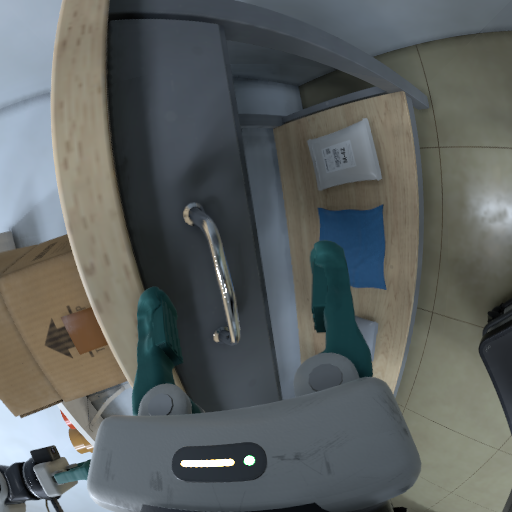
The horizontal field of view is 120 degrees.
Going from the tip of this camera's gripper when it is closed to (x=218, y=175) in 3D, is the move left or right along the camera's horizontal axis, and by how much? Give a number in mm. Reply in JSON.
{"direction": "left", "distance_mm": 26}

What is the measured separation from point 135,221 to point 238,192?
10.2 centimetres

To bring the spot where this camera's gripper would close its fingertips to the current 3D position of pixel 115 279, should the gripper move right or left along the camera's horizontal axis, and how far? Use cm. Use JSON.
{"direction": "left", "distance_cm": 7.8}

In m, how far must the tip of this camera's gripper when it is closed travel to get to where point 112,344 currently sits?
0.099

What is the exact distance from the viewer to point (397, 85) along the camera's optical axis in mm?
406

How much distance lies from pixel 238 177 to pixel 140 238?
10.9 centimetres

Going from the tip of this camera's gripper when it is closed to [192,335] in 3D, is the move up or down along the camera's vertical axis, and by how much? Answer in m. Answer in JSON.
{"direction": "down", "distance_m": 0.067}

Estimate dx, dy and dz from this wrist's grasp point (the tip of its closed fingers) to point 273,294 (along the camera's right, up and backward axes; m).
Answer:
(0.086, -0.156, -0.942)

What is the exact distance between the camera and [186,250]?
214mm

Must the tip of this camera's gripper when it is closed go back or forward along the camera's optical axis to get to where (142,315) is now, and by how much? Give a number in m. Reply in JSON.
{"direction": "back", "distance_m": 0.018}

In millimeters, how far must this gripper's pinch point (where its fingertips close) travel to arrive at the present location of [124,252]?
74

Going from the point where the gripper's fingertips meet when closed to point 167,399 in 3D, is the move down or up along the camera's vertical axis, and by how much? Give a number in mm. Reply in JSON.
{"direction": "down", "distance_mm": 31}

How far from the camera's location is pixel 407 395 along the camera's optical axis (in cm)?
91.1

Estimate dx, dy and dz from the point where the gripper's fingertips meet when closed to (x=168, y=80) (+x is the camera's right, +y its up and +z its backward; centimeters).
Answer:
(-7.0, 17.2, -5.0)

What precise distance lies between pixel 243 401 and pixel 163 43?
1.379ft

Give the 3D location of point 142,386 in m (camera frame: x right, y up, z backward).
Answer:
(-0.040, -0.046, -0.071)

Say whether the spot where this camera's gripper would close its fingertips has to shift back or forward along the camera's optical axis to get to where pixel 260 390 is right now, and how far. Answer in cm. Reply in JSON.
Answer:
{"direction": "forward", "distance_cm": 17.7}

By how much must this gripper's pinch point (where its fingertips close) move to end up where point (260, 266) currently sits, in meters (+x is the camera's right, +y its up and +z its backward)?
(0.014, 0.001, -0.159)

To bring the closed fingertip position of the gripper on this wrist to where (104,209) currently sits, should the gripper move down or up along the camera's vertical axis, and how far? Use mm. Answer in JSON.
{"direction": "up", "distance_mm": 40}

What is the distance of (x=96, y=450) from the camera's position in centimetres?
3.6
